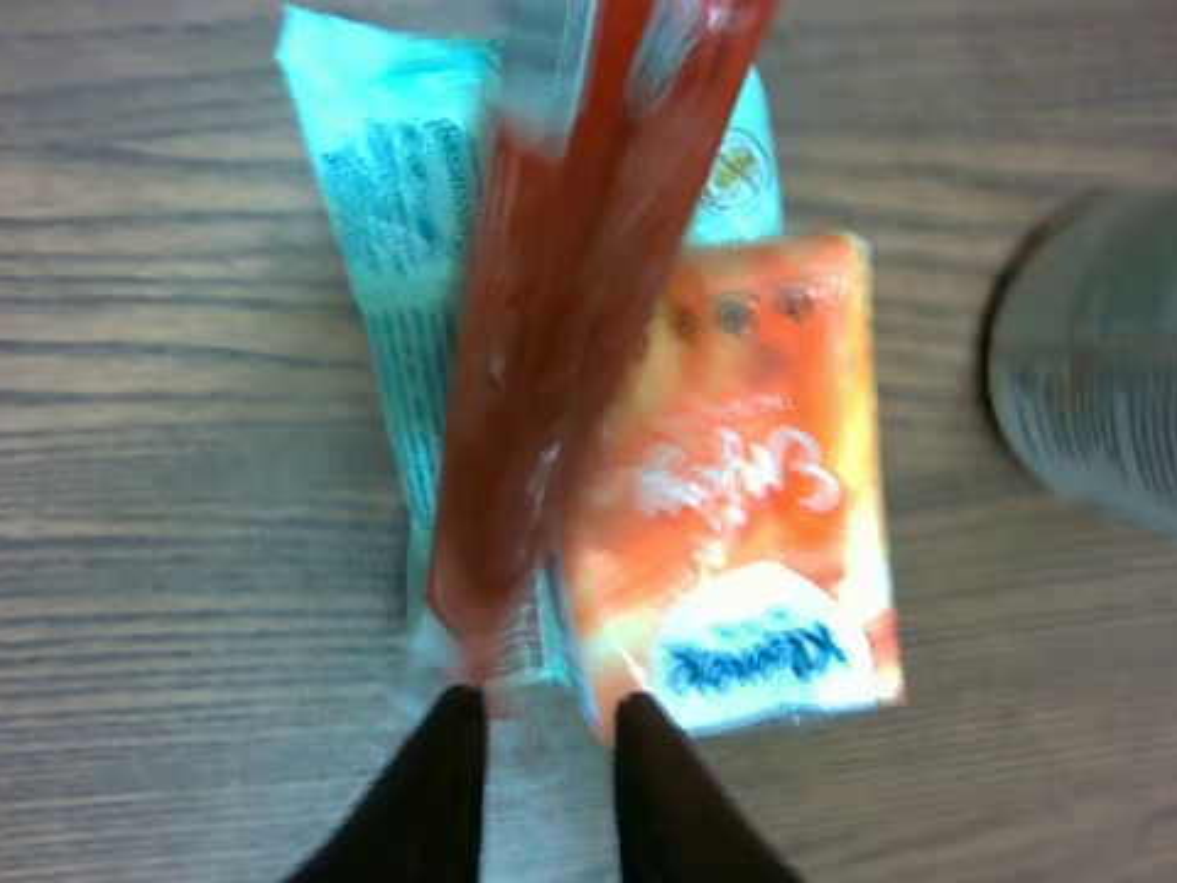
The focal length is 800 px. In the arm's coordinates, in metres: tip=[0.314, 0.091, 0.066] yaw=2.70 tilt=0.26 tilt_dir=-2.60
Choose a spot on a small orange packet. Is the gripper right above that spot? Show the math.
Small orange packet: pixel (724, 565)
Going straight down, the gripper lands at: (506, 533)
Offset right in the image ≈ 0.030 m
Offset up in the image ≈ 0.010 m, ignoring height (the point only appears below the landing spot because of the viewpoint)
Image right, in the arm's axes = (cos(yaw), sin(yaw)) = (cos(2.70), sin(2.70)) = (-0.904, 0.427)
Image up, in the arm's axes = (-sin(yaw), cos(yaw)) = (-0.427, -0.904)
Move = offset right × image right + offset up × image up = 0.030 × (-0.904, 0.427) + 0.010 × (-0.427, -0.904) = (-0.031, 0.004) m
Goal = tip + move = (0.314, 0.091) + (-0.031, 0.004) = (0.283, 0.095) m
Distance to move = √((-0.031)² + 0.004²) = 0.031 m
Lined up (within 0.02 m)? 0.031 ≥ 0.02, so no
